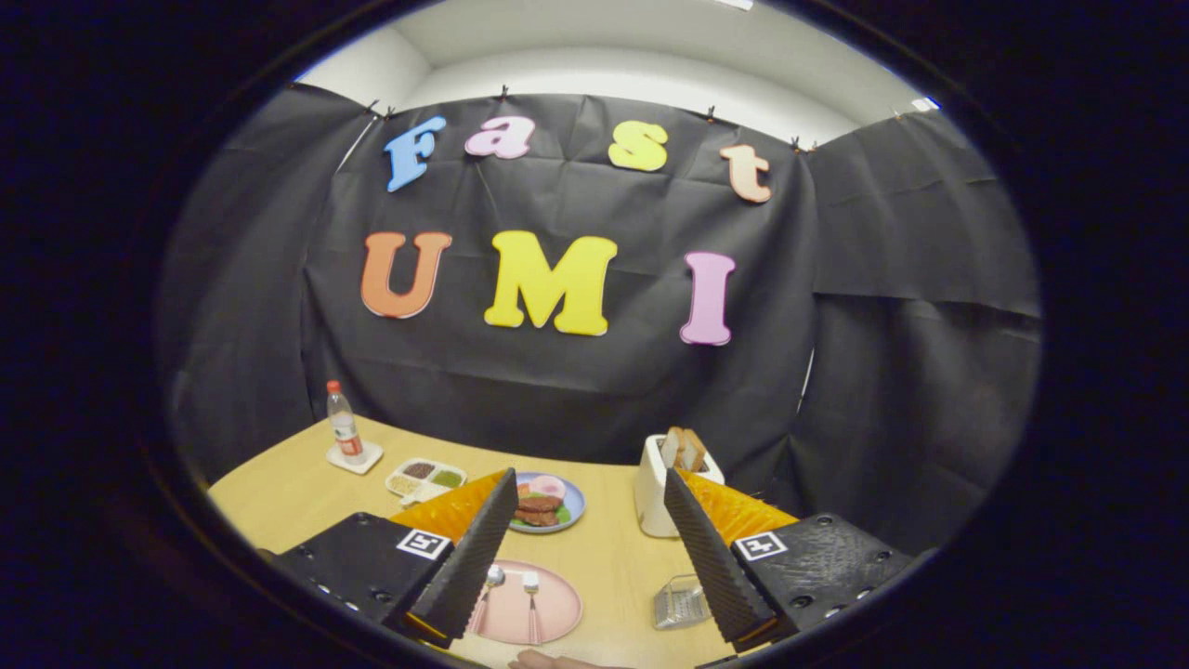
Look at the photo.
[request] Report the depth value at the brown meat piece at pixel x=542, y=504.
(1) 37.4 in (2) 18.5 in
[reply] 2
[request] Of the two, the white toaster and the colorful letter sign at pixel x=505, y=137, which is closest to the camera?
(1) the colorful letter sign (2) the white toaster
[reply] 2
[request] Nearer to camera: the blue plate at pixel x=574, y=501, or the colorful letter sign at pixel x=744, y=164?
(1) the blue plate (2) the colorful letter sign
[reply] 1
